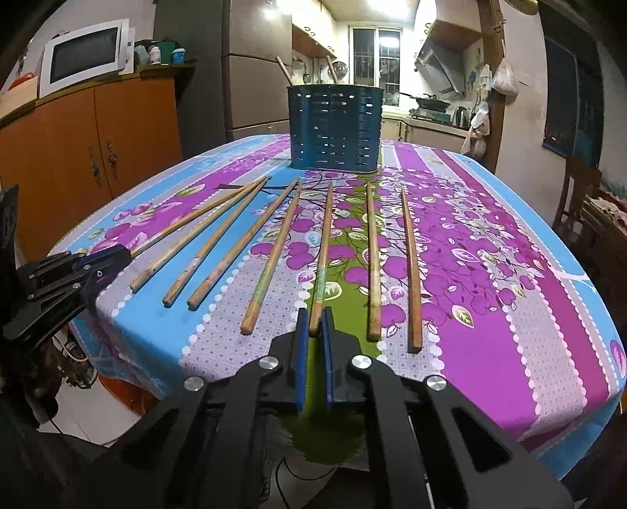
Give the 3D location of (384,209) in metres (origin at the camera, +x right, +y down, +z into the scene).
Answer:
(0.076, -0.054, 0.253)

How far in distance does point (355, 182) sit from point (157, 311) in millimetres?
284

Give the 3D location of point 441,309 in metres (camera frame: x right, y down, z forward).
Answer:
(0.081, 0.032, 0.138)

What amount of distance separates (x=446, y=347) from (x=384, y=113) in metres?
3.367

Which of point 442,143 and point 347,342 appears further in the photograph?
point 442,143

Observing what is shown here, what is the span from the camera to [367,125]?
1.020ft

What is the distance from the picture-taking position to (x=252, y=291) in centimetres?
15.4

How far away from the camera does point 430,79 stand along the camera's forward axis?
87.38 inches

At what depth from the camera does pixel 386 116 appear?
102.64 inches

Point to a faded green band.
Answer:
(320, 284)

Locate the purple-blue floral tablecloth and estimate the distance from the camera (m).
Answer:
(490, 274), 0.163 m

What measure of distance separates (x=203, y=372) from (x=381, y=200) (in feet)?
0.822

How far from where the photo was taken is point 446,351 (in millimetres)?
112

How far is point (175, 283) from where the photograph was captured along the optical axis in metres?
0.152

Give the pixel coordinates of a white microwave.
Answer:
(83,58)

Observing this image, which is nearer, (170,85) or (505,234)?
(505,234)

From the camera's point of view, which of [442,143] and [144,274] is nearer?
[144,274]

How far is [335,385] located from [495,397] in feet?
0.308

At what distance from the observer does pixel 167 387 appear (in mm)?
121

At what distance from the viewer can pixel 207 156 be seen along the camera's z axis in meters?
0.530
